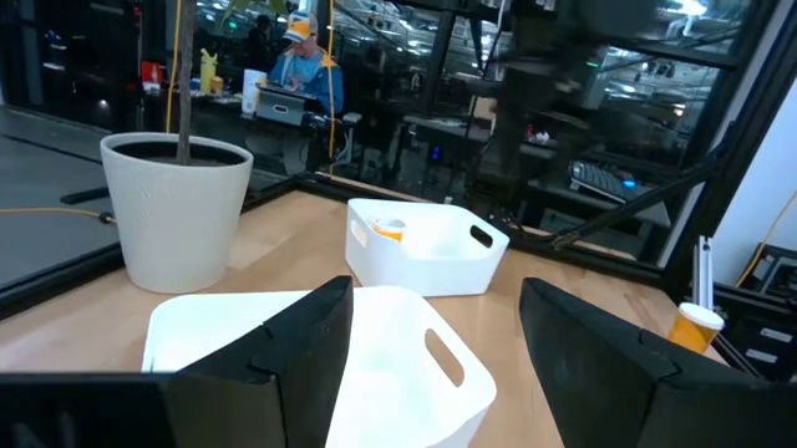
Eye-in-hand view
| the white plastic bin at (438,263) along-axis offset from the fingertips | 338 millimeters |
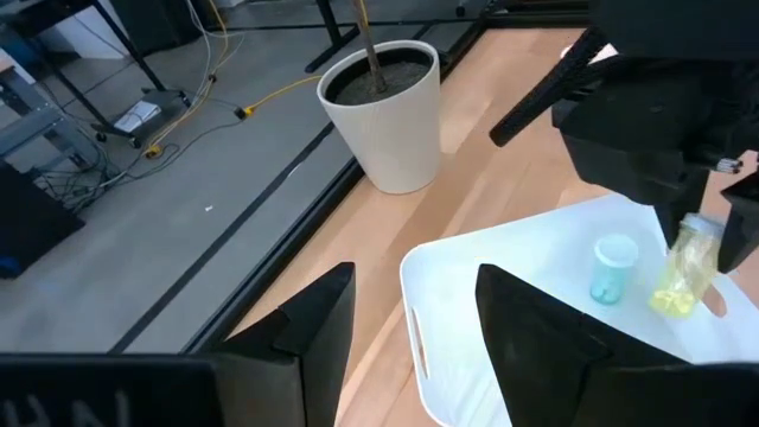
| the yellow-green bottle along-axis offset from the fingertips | 115 millimeters |
